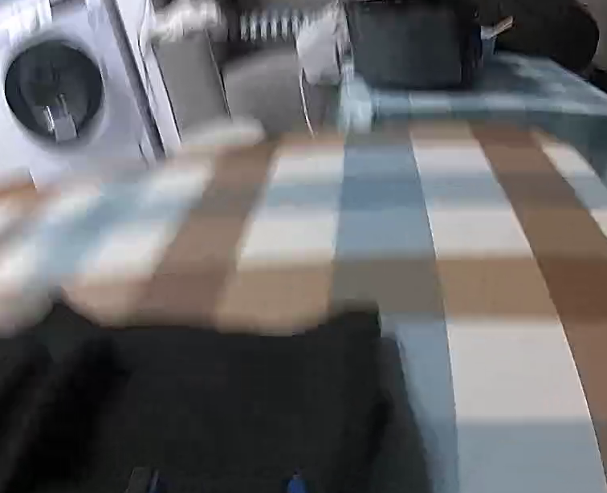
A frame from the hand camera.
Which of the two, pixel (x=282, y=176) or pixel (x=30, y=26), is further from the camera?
Pixel (x=30, y=26)
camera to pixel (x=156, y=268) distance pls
35.0cm
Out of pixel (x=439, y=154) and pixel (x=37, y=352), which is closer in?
Pixel (x=37, y=352)
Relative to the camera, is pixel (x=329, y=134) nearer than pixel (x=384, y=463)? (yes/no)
No
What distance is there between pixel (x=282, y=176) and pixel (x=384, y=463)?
31.4cm
